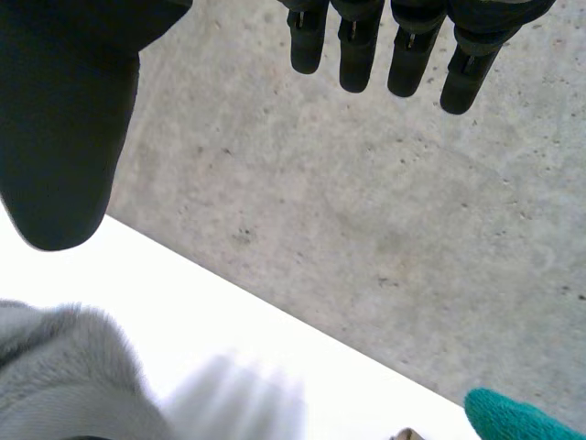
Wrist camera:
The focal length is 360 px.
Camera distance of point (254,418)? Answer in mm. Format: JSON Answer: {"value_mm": 293}
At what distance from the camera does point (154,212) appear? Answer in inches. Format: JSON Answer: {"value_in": 21.2}
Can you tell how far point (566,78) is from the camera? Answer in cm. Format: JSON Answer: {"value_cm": 43.7}
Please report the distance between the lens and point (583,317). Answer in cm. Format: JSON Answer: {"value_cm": 46.8}
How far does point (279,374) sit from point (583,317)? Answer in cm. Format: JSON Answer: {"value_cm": 40.9}
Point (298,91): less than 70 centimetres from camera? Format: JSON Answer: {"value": true}
